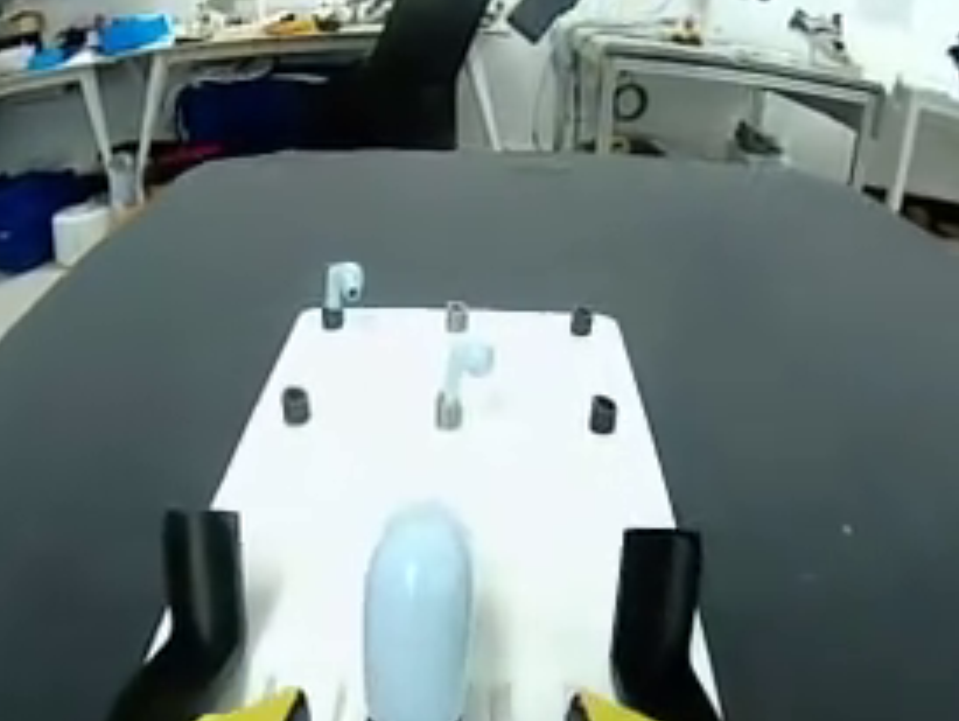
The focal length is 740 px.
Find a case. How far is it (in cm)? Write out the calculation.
Location: (421, 614)
Opposite edges: (365, 623), (467, 623)
Size in pixels = 467 - 365 = 102 px
Physical size: about 2.1 cm
Depth = focal length * physical size / size in pixels = 740 * 2.1 / 102 = 15.2 cm
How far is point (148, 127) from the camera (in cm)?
241.2
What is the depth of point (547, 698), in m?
0.185
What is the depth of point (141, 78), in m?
2.597
